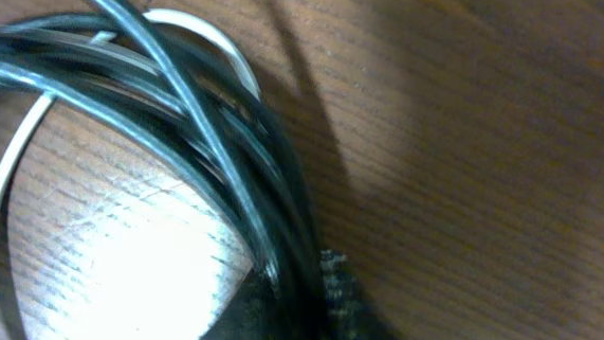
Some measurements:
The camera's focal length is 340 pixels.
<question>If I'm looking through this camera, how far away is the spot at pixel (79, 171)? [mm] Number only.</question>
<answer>97</answer>
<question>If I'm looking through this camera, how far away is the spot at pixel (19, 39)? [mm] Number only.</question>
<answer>90</answer>
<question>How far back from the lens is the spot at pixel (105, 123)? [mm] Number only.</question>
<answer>90</answer>
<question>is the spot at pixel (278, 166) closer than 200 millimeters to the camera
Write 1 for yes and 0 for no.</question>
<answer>1</answer>
